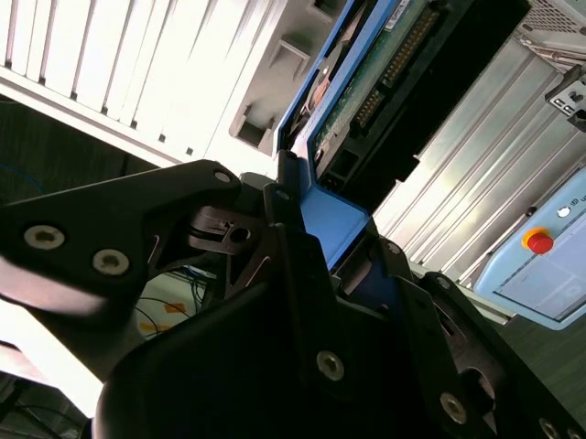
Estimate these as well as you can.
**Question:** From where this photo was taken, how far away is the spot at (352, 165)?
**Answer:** I'd estimate 0.132 metres.

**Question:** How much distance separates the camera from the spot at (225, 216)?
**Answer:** 0.106 metres, roughly.

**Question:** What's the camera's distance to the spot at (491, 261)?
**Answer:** I'd estimate 0.532 metres.

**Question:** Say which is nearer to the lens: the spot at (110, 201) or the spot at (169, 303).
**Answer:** The spot at (110, 201) is nearer the lens.

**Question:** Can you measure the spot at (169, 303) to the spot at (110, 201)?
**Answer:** It's about 1.589 metres.

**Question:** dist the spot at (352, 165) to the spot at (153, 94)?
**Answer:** About 0.408 metres apart.

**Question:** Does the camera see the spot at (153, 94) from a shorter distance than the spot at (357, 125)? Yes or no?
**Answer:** no

